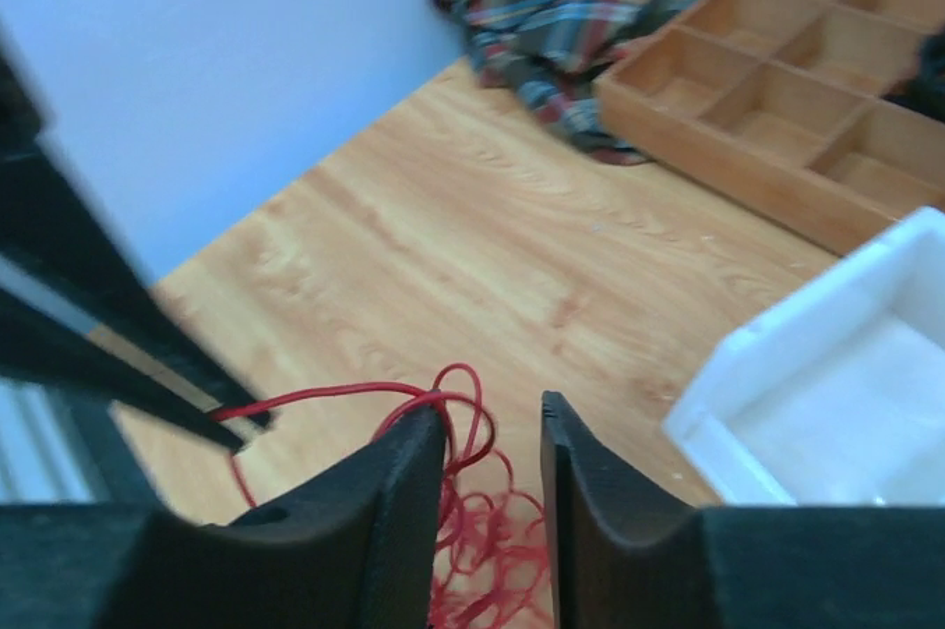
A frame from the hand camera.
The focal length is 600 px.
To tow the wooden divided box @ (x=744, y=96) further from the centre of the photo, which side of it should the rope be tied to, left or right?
right
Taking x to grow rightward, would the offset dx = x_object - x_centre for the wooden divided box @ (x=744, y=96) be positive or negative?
positive
